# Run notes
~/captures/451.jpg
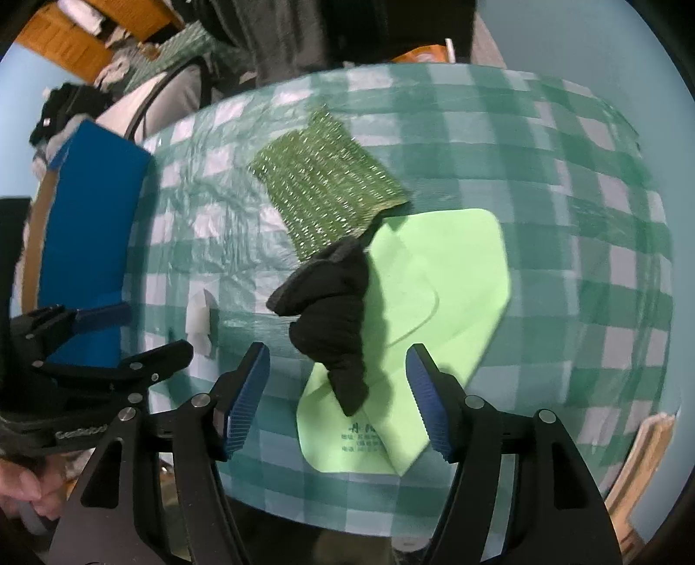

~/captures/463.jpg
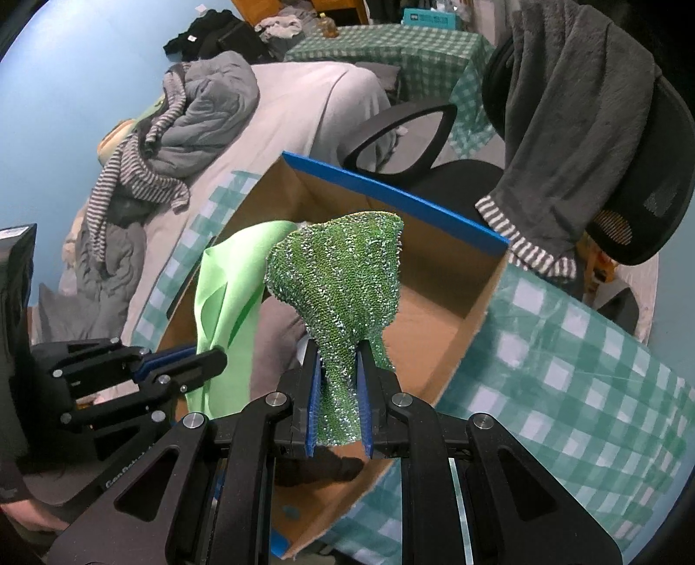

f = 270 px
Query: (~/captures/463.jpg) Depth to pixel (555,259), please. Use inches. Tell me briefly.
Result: The distance between the lens and pixel (555,259) is 15.1 inches.
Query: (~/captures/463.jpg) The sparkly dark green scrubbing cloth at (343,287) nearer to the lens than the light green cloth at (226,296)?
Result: yes
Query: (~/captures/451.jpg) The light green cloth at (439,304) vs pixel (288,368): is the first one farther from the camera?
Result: no
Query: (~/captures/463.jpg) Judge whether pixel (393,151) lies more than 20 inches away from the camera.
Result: yes
